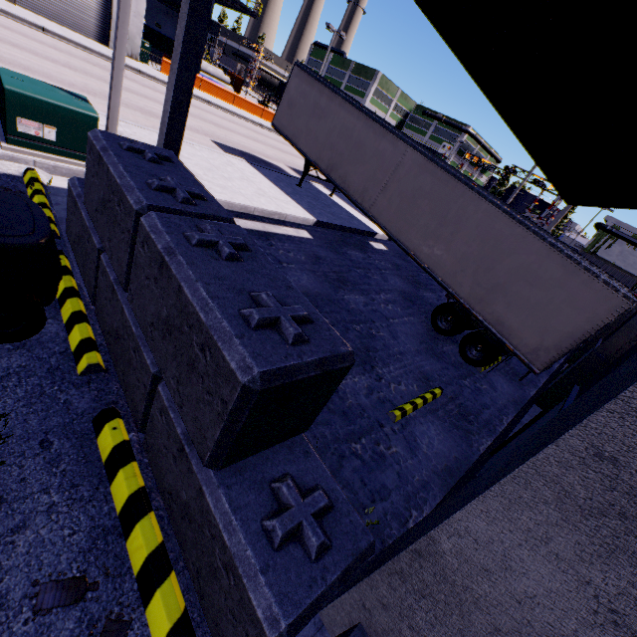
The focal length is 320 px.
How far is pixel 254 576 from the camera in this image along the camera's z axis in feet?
6.22

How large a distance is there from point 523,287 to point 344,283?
4.90 metres

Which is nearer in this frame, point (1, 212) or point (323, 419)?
point (1, 212)

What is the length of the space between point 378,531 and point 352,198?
10999 millimetres

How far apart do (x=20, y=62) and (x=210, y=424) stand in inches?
677

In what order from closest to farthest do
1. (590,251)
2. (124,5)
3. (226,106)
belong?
(124,5), (226,106), (590,251)

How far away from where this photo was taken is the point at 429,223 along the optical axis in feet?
33.8

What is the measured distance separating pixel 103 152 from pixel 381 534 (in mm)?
5762

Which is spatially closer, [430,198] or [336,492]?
[336,492]

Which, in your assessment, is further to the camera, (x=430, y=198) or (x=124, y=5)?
(x=430, y=198)

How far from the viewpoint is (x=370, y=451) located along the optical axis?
5387mm

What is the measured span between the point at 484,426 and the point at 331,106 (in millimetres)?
12677

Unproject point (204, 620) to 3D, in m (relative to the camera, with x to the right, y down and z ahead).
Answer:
(-0.84, 2.22, 2.34)

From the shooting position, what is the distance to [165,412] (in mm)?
2586

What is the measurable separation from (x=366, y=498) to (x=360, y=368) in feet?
9.12

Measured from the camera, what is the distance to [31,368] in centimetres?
313

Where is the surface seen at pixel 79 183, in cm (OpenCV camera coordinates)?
(-343, -193, 456)

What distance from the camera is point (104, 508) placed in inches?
99.7

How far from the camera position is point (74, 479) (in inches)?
102

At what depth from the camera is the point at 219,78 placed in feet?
127

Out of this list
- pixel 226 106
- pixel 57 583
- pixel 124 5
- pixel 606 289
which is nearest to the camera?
pixel 57 583

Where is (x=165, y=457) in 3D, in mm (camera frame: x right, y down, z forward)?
(-1276, 1160, 2660)

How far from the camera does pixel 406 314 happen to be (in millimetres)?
10445
